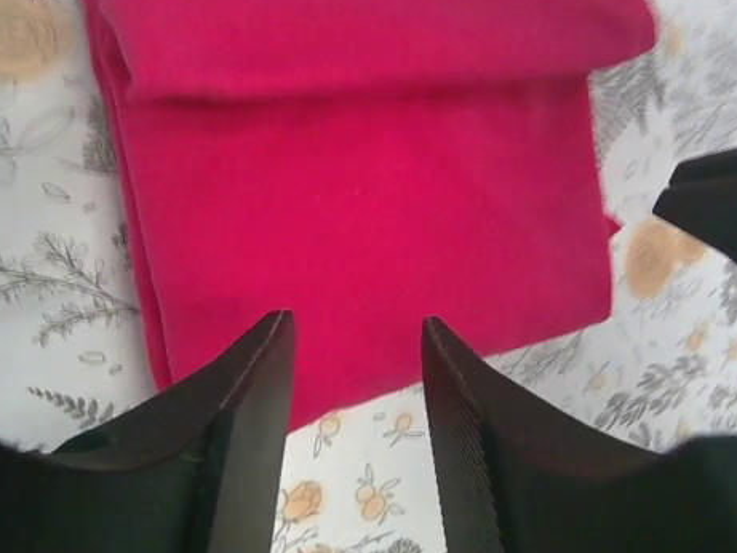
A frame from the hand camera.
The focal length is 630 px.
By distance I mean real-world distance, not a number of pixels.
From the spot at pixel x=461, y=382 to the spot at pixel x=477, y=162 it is 17.4 cm.
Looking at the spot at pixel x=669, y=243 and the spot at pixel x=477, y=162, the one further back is the spot at pixel x=669, y=243.
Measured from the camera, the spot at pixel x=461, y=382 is 9.9 cm away.
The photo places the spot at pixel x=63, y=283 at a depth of 21.1 cm.
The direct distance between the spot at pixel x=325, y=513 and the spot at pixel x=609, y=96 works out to 25.0 cm.
